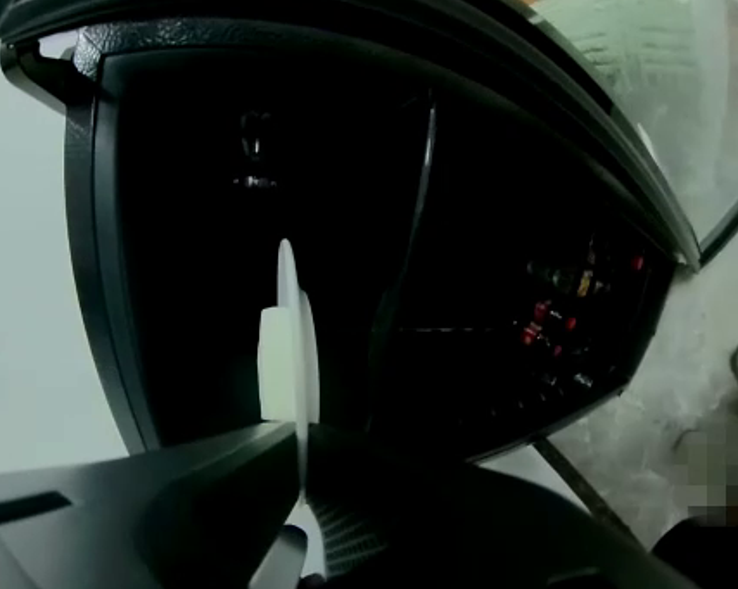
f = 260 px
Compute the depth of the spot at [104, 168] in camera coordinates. 0.079 metres from the camera.
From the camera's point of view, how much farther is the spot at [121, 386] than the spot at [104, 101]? About 0.048 metres.
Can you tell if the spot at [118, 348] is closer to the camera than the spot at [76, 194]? No.
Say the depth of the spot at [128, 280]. I'd estimate 0.105 metres.
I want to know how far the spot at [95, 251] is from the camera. That's 0.089 metres.
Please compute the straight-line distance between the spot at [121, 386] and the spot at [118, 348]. Roughly 0.031 metres.
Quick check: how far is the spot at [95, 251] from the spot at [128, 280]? Close to 0.024 metres.
